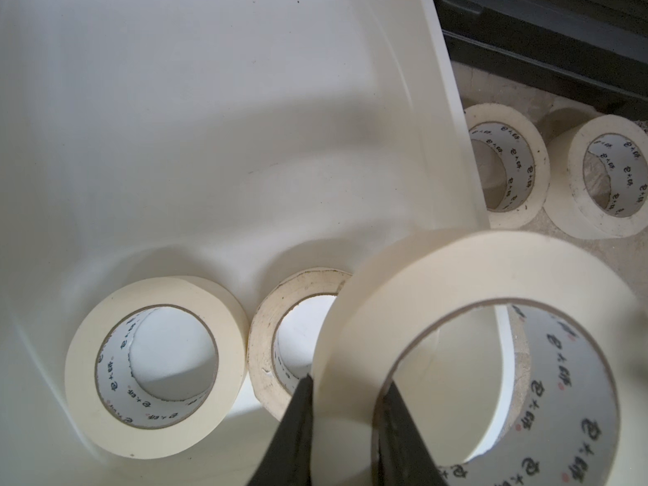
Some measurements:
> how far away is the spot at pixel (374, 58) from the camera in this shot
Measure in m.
0.262 metres
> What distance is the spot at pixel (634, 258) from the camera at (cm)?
28.6 centimetres
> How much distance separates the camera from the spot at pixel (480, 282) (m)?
0.076 metres
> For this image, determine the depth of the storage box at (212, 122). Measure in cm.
26.0 centimetres
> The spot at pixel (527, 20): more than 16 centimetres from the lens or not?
Yes
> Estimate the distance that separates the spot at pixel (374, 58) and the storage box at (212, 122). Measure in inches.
6.4 inches
